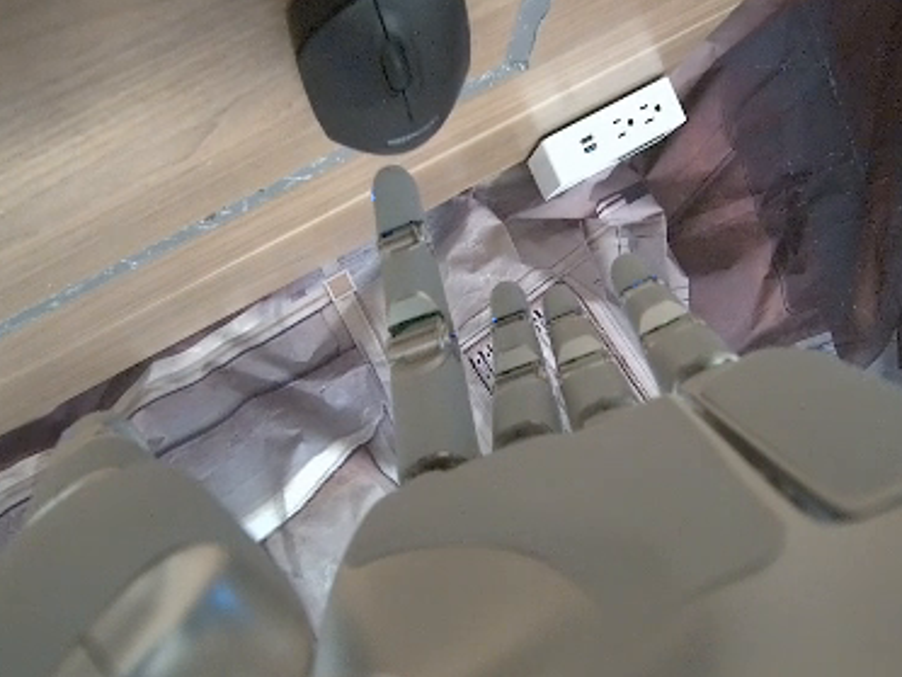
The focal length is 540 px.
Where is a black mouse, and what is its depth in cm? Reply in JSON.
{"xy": [377, 15], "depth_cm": 15.3}
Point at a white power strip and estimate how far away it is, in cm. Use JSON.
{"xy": [629, 122], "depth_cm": 50.8}
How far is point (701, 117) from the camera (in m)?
0.591
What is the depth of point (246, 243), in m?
0.352
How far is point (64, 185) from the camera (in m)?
0.186
